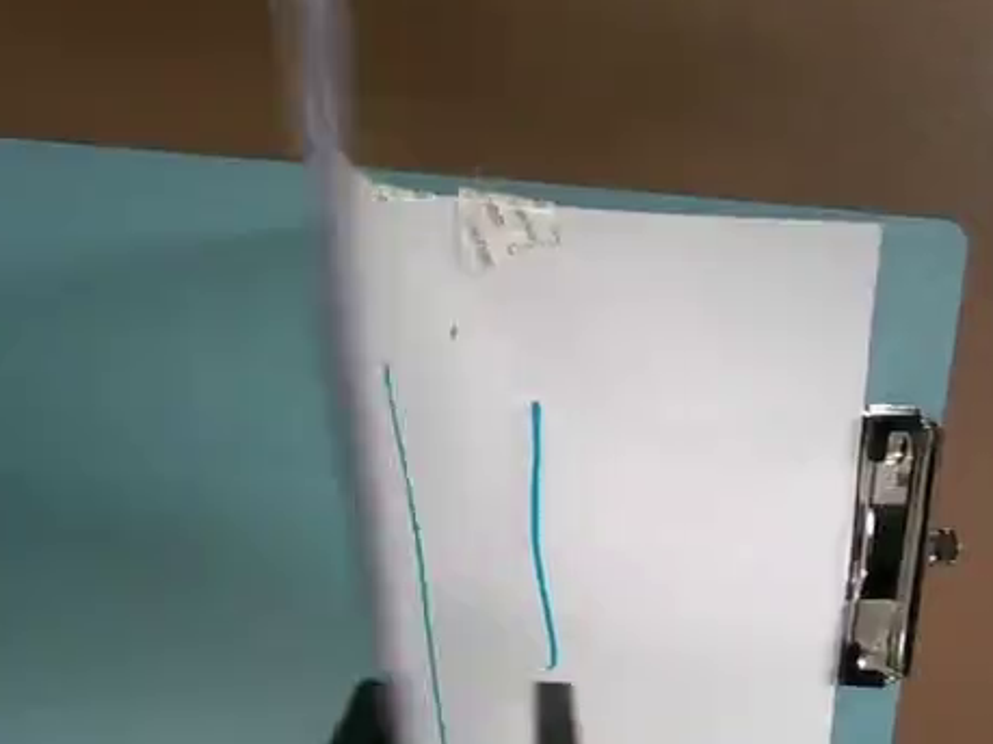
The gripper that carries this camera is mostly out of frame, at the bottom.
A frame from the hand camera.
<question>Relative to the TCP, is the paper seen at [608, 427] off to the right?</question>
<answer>yes</answer>
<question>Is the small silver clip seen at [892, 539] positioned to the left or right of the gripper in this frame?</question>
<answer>right</answer>
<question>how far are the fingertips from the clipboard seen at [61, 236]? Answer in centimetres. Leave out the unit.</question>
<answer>17.8</answer>
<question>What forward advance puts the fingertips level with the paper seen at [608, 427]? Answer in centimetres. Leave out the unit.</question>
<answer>11.4</answer>
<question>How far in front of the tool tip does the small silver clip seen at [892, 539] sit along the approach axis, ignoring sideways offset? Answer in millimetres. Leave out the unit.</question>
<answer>134</answer>
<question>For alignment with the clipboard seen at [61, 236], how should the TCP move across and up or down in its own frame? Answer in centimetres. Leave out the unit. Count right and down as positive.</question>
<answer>[-11.9, -10.1]</answer>
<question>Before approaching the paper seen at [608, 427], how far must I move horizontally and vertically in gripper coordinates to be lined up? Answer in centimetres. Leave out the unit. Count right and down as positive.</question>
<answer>[3.6, -4.6]</answer>
